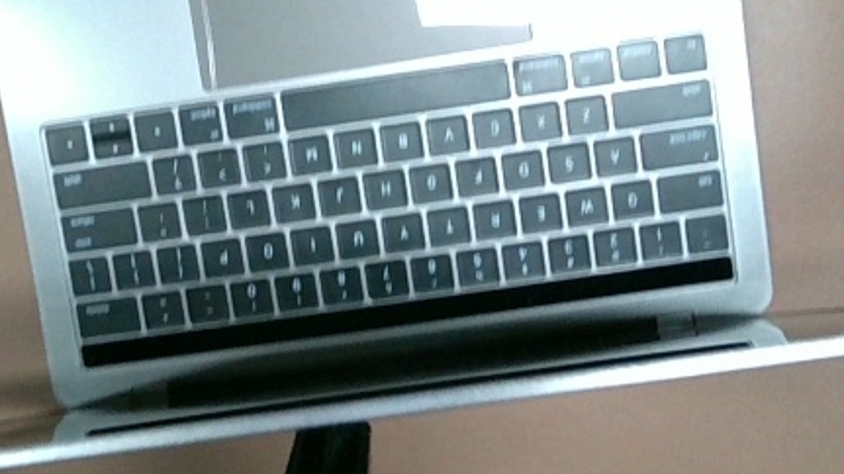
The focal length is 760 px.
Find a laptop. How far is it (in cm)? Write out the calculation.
Pixel: (386, 102)
Edge pixels: (14, 167), (744, 55)
Span in pixels = sqrt((744 - 14)^2 + (167 - 55)^2) = 739 px
True span: about 30.2 cm
Distance from the camera = focal length * true span / span in pixels = 760 * 30.2 / 739 = 31.1 cm
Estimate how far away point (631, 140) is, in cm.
30.7
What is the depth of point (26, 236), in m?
0.316
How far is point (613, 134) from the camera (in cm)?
30.9
